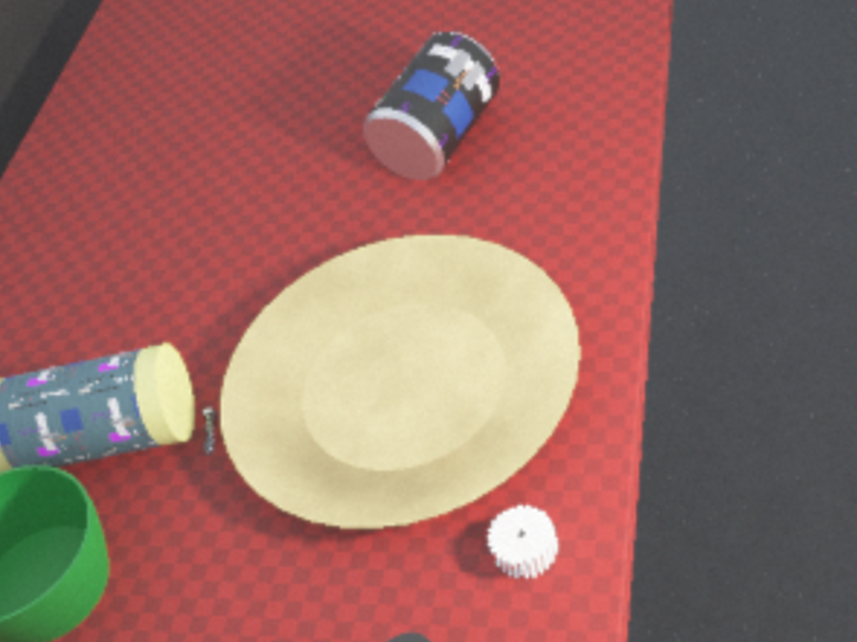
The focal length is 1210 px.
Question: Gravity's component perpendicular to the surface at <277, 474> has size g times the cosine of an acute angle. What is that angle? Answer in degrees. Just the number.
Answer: 19

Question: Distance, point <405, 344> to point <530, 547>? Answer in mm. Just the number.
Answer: 209

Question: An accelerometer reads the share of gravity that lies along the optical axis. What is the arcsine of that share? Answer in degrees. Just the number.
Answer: 47

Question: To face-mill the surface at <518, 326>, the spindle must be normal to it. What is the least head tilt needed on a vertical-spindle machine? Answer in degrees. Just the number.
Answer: 18

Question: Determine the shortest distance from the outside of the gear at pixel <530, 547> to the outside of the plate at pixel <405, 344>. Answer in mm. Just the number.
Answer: 17

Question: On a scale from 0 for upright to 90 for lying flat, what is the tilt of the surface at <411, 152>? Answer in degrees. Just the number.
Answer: 0

